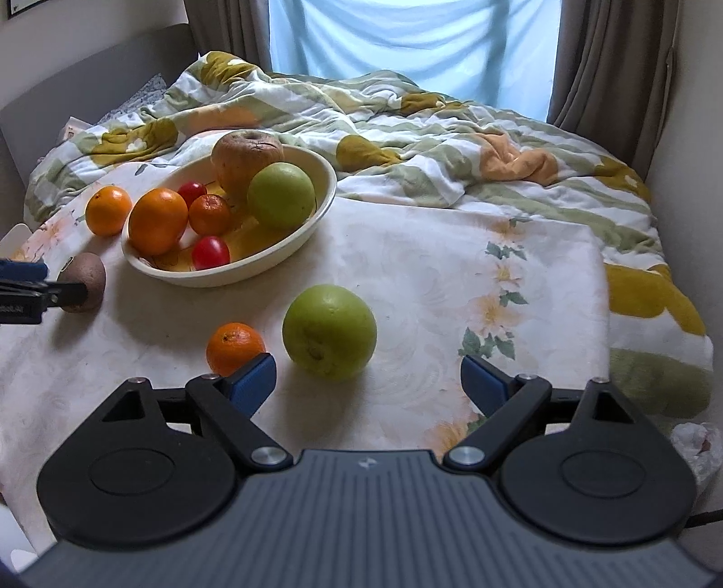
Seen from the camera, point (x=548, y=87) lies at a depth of 1.07 meters.
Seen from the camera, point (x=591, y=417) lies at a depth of 0.06 meters.
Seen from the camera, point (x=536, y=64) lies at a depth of 1.02 meters.
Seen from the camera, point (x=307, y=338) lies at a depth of 0.17 meters.
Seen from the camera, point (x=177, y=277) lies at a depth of 0.20 meters.
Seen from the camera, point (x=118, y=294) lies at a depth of 0.23 meters.
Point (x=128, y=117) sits 0.89 meters from the camera.
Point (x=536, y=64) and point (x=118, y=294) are 1.49 meters apart.
